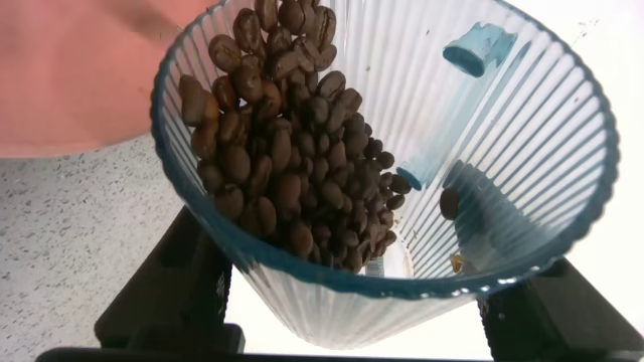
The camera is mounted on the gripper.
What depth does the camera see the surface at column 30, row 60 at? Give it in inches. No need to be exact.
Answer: approx. 3 inches
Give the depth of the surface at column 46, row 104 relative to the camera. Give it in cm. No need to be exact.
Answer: approx. 8 centimeters
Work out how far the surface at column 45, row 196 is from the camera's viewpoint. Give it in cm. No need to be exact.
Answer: approx. 17 centimeters
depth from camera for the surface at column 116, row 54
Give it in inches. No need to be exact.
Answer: approx. 4 inches
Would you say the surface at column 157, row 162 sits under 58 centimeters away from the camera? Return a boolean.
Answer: true
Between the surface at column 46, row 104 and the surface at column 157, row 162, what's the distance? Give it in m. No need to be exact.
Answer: approx. 0.18 meters
